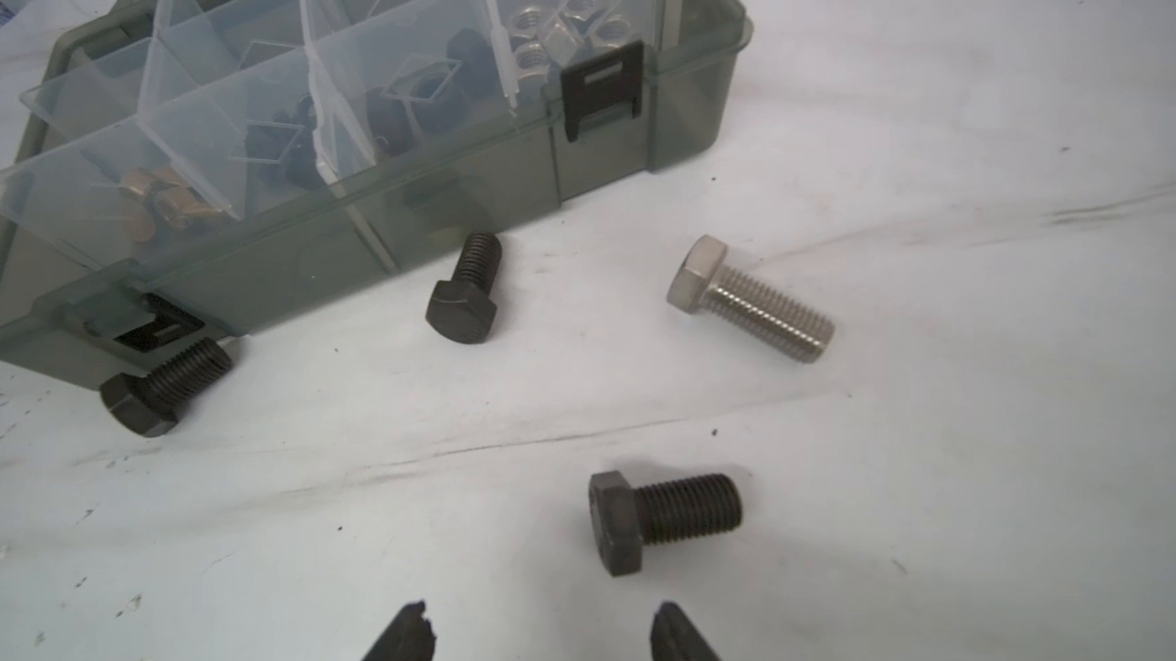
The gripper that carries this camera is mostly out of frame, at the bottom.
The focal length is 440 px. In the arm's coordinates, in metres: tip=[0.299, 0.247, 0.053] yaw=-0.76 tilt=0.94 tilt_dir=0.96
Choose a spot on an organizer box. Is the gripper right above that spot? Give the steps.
Organizer box: at (691, 102)
Where the gripper would land: (557, 620)
Error right in the image ≈ 0.058 m
Error up in the image ≈ 0.156 m
Image right, in the arm's axes = (cos(yaw), sin(yaw)) = (cos(-0.76), sin(-0.76)) = (0.725, -0.689)
Image up, in the arm's axes = (-sin(yaw), cos(yaw)) = (0.689, 0.725)
Move = error right × image right + error up × image up = 0.058 × (0.725, -0.689) + 0.156 × (0.689, 0.725) = (0.150, 0.073) m
New position = tip + move = (0.299, 0.247) + (0.150, 0.073) = (0.449, 0.320) m
Length of the move = √(0.150² + 0.073²) = 0.167 m
Lined up (within 0.02 m)? 0.167 ≥ 0.02, so no
